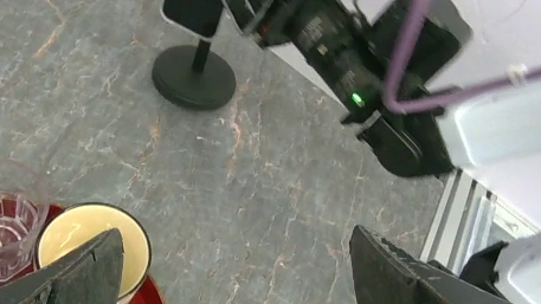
Determine the physical width of the phone stand at (x=193, y=79). Report lengths in cm.
10.4 centimeters.

What distance is the phone stand at (x=193, y=79) from the camera at, in cm?
60.4 centimeters.

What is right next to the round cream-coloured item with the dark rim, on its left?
A clear, see-through container is next to it on the left.

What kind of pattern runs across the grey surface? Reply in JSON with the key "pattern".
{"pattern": "marble-like veining"}

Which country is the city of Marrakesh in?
Marrakesh is in Morocco.

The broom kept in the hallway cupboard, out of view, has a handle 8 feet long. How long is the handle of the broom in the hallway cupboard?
The broom's handle is 8 feet long.

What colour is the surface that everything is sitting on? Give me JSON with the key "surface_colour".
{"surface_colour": "grey"}

